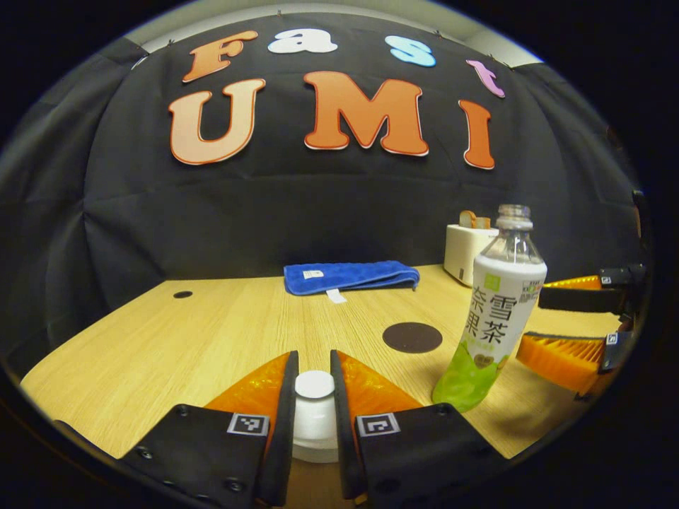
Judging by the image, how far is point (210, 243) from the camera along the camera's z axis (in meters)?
0.590

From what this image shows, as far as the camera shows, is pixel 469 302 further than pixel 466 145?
No

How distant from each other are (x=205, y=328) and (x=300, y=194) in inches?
17.57

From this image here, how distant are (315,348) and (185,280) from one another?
560 millimetres

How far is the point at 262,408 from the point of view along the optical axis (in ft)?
0.241

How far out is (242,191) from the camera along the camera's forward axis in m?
0.559

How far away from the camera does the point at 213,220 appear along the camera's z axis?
1.868 feet

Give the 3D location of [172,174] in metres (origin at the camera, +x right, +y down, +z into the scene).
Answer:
(-0.478, -0.274, 0.492)

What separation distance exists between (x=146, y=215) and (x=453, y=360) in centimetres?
81.5

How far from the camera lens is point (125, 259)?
490 millimetres

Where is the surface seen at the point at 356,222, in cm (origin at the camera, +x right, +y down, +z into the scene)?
(4.9, -10.5, 64.2)

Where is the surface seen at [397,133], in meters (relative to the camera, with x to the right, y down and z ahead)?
(0.179, -0.397, 0.557)

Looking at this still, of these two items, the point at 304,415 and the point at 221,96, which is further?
the point at 221,96

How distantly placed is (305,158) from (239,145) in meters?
0.191

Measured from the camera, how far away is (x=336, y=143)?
55.0 centimetres

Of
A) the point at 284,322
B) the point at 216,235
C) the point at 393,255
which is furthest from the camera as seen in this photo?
the point at 393,255

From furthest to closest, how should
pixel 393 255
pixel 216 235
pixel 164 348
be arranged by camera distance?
pixel 393 255
pixel 216 235
pixel 164 348

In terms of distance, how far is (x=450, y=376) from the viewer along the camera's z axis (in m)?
0.158

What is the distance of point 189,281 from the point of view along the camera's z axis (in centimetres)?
60.9

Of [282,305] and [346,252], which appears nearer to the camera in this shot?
[282,305]

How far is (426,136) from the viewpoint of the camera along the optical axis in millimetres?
571

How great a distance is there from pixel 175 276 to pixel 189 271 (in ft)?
0.209

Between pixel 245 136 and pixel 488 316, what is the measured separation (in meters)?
0.666
